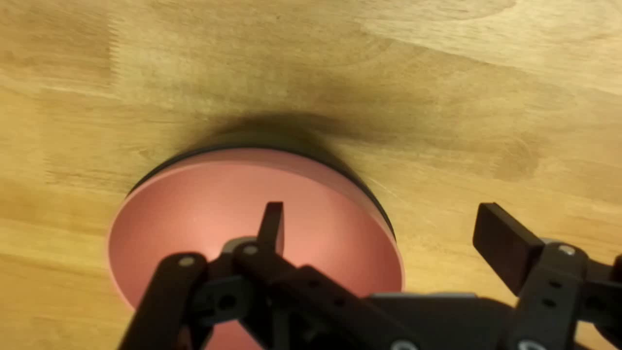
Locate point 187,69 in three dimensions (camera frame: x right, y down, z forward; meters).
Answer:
(-0.078, -0.067, 0.223)

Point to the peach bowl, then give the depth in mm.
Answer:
(209, 204), 259 mm

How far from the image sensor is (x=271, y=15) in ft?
0.685

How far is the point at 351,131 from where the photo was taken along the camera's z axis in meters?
0.247

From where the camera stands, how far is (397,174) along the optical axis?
0.266m

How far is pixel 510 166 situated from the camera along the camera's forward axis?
26.5cm

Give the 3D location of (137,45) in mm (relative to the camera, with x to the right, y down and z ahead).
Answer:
(-105, -79, 215)

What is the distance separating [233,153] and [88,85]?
11.1 centimetres

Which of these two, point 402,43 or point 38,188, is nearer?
point 402,43

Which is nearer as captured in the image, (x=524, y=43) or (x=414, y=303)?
(x=414, y=303)

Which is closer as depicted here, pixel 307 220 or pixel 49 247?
pixel 307 220

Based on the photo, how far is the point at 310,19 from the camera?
210 millimetres

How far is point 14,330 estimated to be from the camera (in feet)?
1.126

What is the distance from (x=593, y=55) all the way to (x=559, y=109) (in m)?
0.037

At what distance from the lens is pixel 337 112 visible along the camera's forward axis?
24.0 cm

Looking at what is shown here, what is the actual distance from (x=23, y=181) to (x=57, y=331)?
0.565 feet

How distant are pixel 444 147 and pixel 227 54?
6.32 inches

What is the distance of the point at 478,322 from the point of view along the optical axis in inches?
3.40
